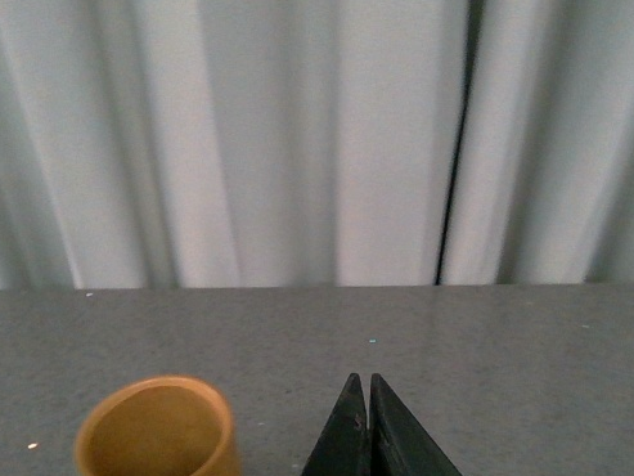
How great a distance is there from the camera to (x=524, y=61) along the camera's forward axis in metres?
0.50

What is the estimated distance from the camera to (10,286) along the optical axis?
628 millimetres

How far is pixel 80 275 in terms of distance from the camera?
602 millimetres

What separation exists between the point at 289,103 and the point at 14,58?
10.09 inches

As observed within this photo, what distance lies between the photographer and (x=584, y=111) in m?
0.54

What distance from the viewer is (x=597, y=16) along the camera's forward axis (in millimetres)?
502

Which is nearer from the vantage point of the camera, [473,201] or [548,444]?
[548,444]

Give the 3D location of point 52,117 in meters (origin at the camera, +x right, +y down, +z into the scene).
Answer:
(-0.257, -0.117, 0.499)

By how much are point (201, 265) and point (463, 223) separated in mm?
310

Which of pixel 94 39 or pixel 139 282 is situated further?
pixel 139 282

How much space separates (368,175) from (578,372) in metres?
0.28

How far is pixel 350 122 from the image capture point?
526 mm

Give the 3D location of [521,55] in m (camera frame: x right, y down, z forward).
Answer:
(0.193, -0.171, 0.496)

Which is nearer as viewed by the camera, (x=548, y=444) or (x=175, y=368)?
(x=548, y=444)

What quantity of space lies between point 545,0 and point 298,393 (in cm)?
42.4

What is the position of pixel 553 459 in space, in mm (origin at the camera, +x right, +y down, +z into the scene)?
(188, 176, 396)

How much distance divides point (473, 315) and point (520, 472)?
20.5 cm

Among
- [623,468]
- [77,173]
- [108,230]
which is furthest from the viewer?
[108,230]

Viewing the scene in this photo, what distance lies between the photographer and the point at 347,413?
84mm

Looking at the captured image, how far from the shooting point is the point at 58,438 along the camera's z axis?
41.3cm

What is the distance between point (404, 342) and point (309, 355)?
100 mm

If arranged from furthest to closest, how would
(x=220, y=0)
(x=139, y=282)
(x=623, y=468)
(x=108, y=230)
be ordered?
1. (x=139, y=282)
2. (x=108, y=230)
3. (x=220, y=0)
4. (x=623, y=468)

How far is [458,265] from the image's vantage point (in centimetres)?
61.9
